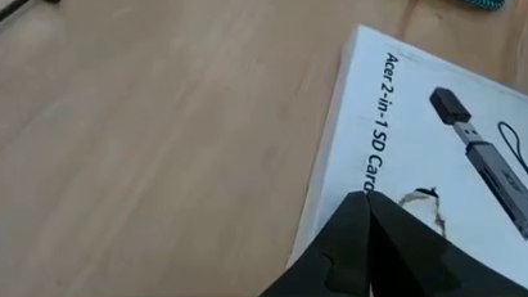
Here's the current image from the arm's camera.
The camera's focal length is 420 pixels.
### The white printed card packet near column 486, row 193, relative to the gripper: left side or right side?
Right.

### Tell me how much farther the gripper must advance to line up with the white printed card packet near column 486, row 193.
0.4 inches.

